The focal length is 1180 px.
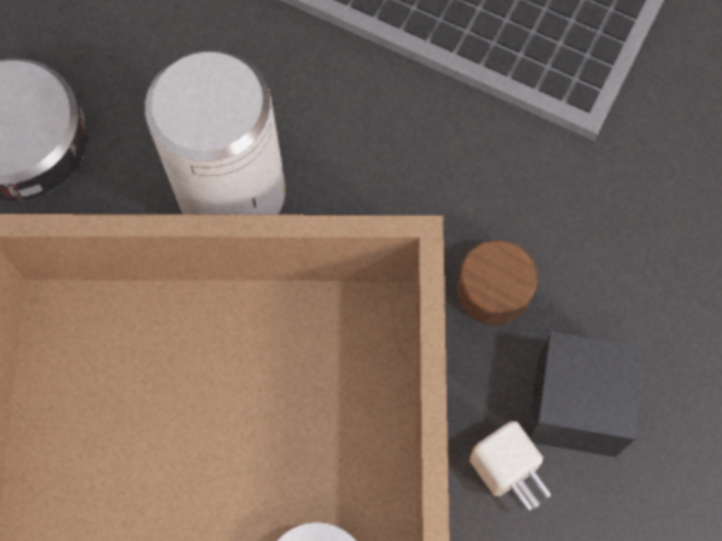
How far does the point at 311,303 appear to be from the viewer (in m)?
0.709

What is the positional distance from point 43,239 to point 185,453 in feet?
0.476

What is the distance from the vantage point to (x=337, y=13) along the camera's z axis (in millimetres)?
764

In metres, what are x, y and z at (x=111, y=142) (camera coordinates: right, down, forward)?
(-0.157, -0.081, 0.749)

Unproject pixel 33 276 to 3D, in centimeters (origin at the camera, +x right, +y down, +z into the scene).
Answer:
(-19.5, 0.3, 70.8)

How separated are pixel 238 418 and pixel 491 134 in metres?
0.239

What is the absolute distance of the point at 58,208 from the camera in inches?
28.89

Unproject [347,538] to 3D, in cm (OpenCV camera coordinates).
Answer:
(-0.7, 14.6, 64.3)

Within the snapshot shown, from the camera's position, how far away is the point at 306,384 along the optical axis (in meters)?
0.692

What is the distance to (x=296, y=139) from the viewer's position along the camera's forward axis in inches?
29.48

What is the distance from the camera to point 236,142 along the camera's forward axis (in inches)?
24.15

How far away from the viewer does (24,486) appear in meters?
0.673

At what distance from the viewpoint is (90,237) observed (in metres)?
0.649

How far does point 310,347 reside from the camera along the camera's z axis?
27.53 inches
